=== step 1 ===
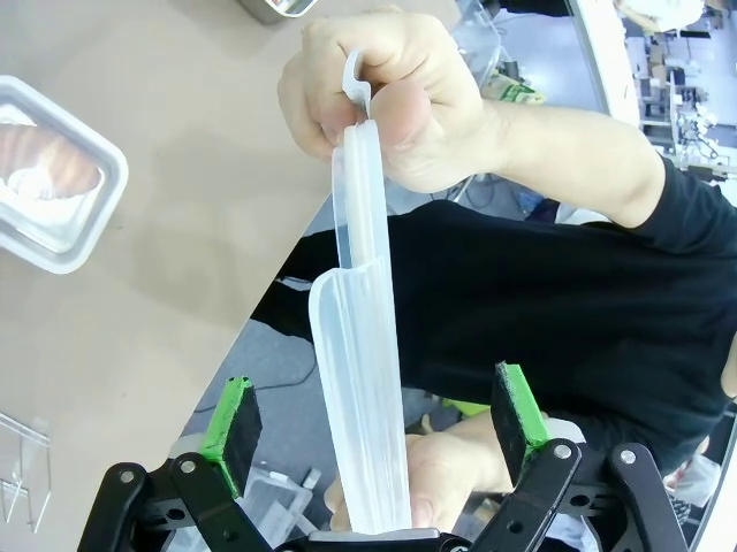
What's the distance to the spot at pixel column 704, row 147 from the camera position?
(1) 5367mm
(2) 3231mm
2
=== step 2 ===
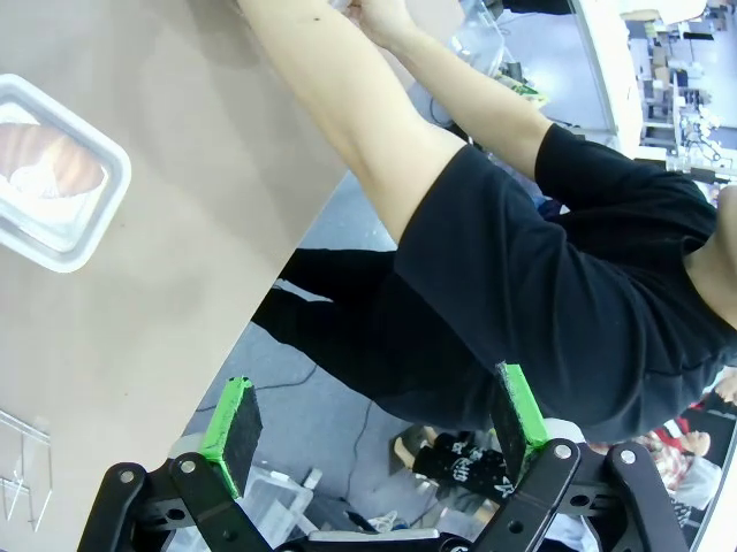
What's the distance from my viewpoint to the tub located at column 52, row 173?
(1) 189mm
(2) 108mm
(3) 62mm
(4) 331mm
4
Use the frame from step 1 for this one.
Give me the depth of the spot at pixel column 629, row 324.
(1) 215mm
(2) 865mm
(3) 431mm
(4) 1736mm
3
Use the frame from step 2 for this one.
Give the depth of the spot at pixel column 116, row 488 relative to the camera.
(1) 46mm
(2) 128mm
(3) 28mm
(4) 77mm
4
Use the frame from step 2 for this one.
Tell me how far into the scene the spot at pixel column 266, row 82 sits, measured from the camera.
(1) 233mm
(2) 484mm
2
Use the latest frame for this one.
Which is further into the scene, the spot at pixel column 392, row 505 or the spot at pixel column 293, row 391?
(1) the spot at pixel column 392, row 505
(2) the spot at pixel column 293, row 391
1
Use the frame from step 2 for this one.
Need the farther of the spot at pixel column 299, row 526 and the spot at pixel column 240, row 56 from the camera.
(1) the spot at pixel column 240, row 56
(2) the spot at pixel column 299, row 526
2
